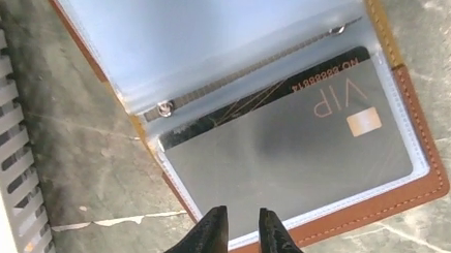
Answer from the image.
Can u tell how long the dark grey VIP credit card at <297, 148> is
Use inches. It's 3.3in long.
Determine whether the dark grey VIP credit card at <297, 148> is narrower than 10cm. yes
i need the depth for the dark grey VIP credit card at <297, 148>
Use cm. I'd estimate 17.1cm.
